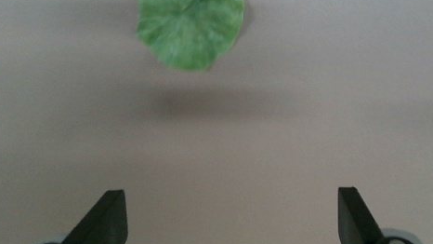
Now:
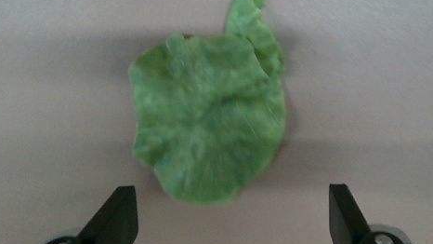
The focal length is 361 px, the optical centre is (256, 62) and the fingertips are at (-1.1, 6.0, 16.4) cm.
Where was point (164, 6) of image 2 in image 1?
out of view
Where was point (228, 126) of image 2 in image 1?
[204, 16]
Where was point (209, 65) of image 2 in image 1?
out of view
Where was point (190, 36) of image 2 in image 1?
out of view
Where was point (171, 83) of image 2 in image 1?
out of view
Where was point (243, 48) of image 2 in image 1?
out of view
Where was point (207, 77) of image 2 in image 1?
out of view
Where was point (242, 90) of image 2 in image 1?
out of view
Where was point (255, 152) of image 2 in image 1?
[222, 35]
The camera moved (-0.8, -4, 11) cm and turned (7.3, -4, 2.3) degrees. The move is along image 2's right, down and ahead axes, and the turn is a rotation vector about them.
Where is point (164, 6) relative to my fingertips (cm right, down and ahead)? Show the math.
Match in image 1: out of view, so can't triangulate
Depth by eye ≈ 23.7 cm
Right of the camera = (x - centre x) · depth / focal length = (164 - 256) · 23.7 / 361 = -6.0 cm
Down from the camera = (y - centre y) · depth / focal length = (6 - 62) · 23.7 / 361 = -3.7 cm
From the fingertips = (right, down, depth) - fingertips = (-6.0, -3.7, 23.7) - (-1.1, 6.0, 16.4) = (-4.9, -9.7, 7.3) cm
Between the fingers? no
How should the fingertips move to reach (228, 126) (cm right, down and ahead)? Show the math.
Match in image 1: (204, 16)
Lens distortion: small
With the camera's turn undone = (204, 16) rotated by (-7.3, 4, -2.3) degrees = (229, 64)
Parallax in y = 64 - 126 = -62 px
Pixels from centre = 64 - 62 = 2 px
Depth = (focal length · move down - pixels from centre · move ahead) / parallax = (361 · (-4) - 2 · 11) / (-62) = (-1444 - 22) / (-62) = -1466 / (-62) = 23.6 cm
Right of the camera = (x - centre x) · depth / focal length = (228 - 256) · 23.6 / 361 = -1.8 cm
Down from the camera = (y - centre y) · depth / focal length = (126 - 62) · 23.6 / 361 = 4.2 cm
From the fingertips = (right, down, depth) - fingertips = (-1.8, 4.2, 23.6) - (-1.1, 6.0, 16.4) = (-0.7, -1.8, 7.2) cm
Between the fingers? no
